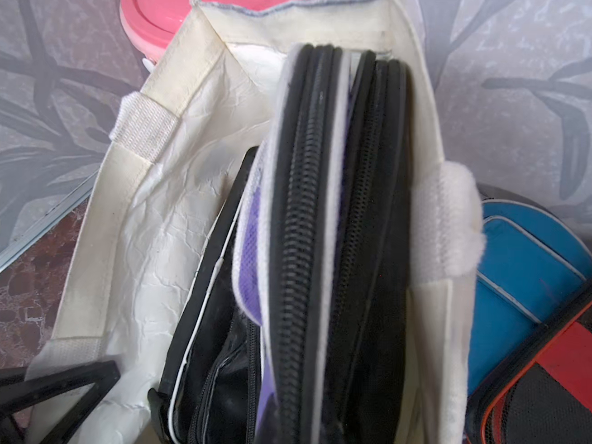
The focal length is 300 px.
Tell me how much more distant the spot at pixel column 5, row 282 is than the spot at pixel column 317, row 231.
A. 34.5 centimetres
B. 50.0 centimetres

A

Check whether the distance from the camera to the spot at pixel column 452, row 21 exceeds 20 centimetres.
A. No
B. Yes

B

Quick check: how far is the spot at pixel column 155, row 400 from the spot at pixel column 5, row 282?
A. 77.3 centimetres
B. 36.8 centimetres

B

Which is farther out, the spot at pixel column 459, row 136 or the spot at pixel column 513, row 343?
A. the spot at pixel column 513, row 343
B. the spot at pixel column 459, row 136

B

